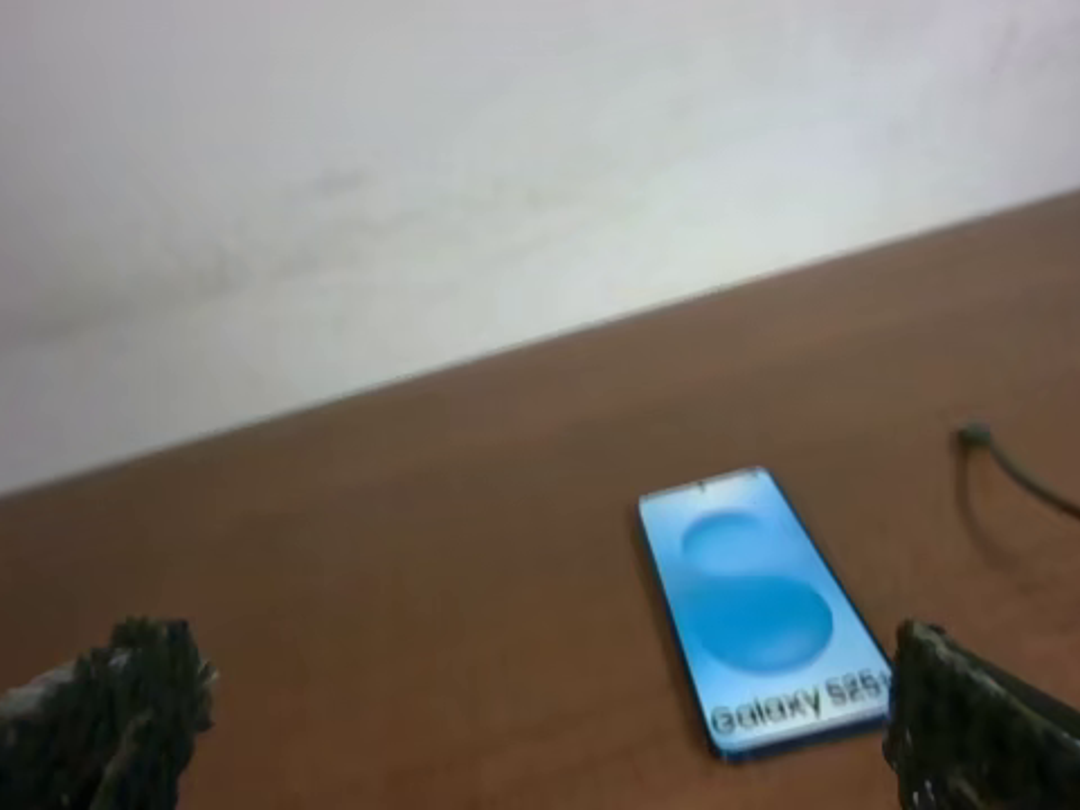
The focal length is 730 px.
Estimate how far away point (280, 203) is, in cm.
55.5
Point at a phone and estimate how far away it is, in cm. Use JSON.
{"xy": [790, 673], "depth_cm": 28.4}
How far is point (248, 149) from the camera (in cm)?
53.6
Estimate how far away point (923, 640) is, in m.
0.090
